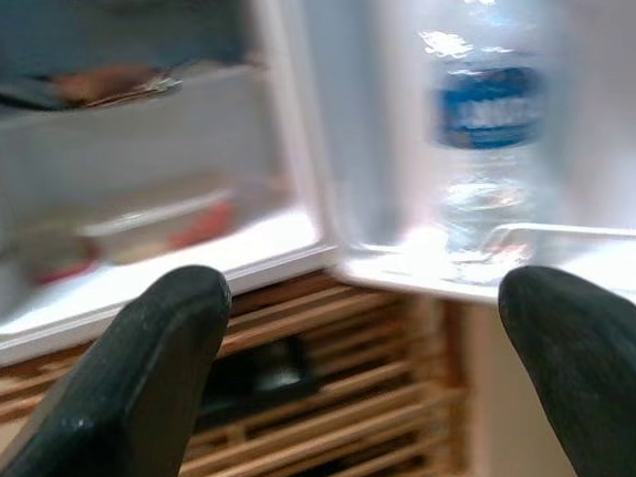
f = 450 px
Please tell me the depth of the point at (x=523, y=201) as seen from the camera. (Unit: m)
0.276 meters

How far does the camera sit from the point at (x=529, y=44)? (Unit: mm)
249 millimeters

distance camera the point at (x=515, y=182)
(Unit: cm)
27.0 centimeters

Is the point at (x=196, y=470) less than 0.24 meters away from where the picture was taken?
nope

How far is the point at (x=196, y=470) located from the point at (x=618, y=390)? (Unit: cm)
59.1 centimeters

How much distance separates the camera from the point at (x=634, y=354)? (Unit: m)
0.062 meters

